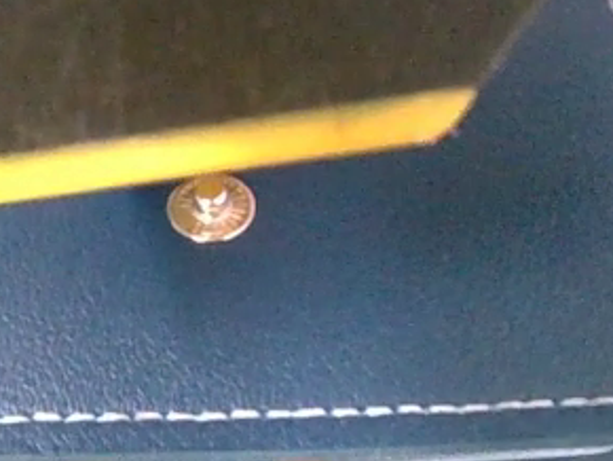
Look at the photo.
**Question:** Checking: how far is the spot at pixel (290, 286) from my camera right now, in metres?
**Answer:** 0.082

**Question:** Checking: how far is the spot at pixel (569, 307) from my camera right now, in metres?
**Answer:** 0.083

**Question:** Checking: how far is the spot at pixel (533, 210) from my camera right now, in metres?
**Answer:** 0.089

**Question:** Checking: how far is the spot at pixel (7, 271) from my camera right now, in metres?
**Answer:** 0.079

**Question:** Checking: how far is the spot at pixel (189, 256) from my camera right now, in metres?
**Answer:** 0.082

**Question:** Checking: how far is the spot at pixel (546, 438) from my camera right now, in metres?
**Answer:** 0.077

